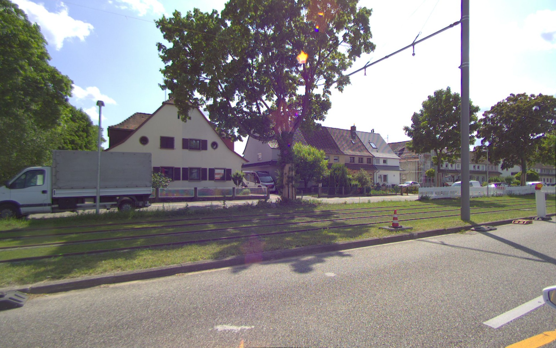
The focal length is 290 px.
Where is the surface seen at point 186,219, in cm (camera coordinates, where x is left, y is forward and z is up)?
(361, 1094, -161)

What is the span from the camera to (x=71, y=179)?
39.4 feet

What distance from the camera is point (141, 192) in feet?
43.6

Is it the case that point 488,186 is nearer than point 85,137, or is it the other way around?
point 488,186

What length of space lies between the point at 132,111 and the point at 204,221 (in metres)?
23.9

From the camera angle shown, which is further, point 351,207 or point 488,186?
point 488,186

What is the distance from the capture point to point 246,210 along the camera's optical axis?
45.0 ft

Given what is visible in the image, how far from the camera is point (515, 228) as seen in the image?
933 centimetres

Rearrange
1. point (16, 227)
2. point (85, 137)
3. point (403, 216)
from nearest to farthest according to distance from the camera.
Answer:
point (16, 227) < point (403, 216) < point (85, 137)

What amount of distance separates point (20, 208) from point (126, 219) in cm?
439

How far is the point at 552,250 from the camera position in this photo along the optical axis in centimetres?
623

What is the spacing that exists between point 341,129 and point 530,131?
81.8ft

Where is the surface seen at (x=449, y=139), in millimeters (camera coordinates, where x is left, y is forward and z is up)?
(-14361, 24213, 2968)

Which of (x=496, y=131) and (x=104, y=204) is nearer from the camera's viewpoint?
(x=104, y=204)

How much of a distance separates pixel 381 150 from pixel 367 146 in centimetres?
282

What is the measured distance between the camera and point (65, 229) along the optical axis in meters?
8.77

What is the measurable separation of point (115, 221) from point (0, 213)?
4.81 metres

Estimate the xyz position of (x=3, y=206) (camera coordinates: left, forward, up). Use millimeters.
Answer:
(10606, 10925, -1100)

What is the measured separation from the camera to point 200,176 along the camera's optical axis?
94.2 feet

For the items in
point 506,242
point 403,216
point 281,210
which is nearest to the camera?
point 506,242

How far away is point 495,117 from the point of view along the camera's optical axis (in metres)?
38.5

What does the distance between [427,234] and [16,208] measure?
15199 millimetres

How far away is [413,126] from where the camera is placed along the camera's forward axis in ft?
87.9
